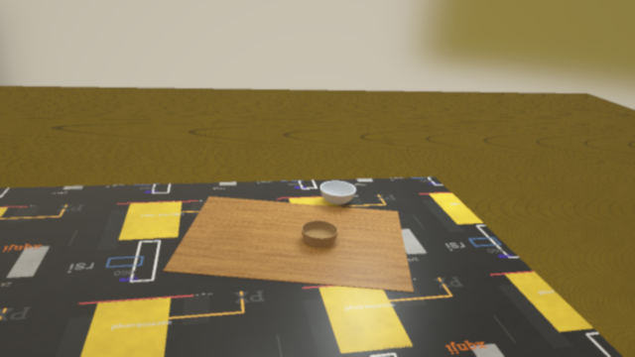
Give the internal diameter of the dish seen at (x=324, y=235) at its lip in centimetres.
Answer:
8 cm
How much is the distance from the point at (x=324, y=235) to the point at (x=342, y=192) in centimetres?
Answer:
23 cm
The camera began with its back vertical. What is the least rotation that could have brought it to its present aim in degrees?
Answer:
23 degrees
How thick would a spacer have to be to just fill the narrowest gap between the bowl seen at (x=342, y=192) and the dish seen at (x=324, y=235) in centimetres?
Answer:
12 cm
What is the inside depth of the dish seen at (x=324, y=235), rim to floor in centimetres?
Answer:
2 cm
